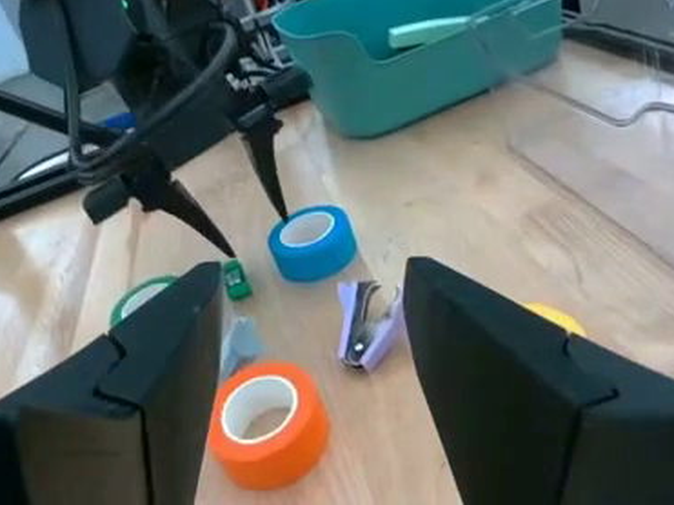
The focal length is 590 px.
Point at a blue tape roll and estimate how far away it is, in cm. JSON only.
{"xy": [311, 240], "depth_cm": 45.6}
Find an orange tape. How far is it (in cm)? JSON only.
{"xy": [271, 460], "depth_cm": 28.1}
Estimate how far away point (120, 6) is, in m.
0.318
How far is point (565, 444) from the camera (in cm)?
6.0
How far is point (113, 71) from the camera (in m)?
0.324
